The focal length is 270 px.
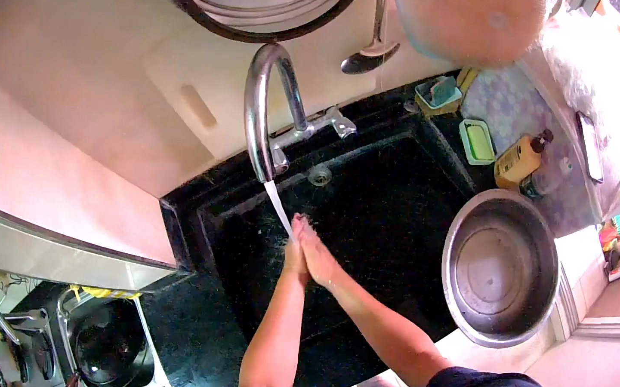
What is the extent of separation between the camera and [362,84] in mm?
509

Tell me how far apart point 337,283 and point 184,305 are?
1.275 feet

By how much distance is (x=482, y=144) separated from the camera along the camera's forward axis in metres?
0.586

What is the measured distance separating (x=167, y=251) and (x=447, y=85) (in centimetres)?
80.1

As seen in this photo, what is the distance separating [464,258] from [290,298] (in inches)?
15.38

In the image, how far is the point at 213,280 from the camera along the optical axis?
0.573 m

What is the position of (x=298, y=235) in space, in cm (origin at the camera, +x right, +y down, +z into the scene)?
(-2.3, 8.1, 51.2)

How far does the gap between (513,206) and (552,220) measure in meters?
0.116

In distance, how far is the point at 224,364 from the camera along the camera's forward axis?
0.503 meters

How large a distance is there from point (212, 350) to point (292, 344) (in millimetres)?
265

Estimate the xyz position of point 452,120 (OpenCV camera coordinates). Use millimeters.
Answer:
(429, -229, 700)

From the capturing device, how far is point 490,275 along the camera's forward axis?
48.0cm

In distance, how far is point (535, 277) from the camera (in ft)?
1.386

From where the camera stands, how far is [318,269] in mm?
477

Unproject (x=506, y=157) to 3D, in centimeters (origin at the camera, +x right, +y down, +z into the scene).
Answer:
(48.8, -10.0, 52.1)

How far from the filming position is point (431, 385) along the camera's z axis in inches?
9.76

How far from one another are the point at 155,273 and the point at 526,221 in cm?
84.3

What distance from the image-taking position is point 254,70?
25.1 cm
